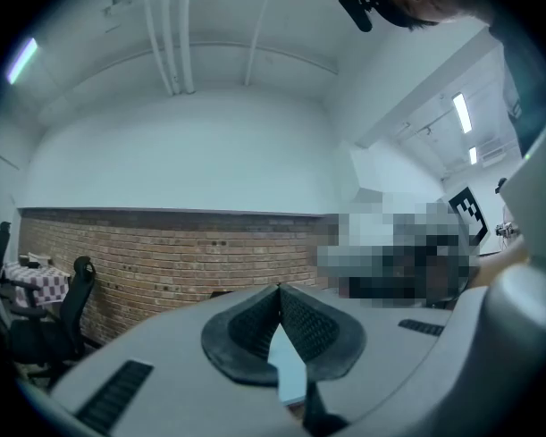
The point at (205, 116) is at a depth of 102 centimetres.
The distance from the camera to the point at (227, 104) exceeds that to the point at (166, 160) by 25 centimetres.
The point at (268, 156) lies at roughly 107 centimetres from the camera.
The camera's distance to the point at (357, 215) comes out to 117 centimetres.
Measured point to point, the point at (196, 245) and the point at (205, 116) are 117 centimetres apart.
Along the camera's viewing axis, the point at (196, 245) is 93 centimetres out.
The point at (231, 124) has a depth from the camera of 107 centimetres.
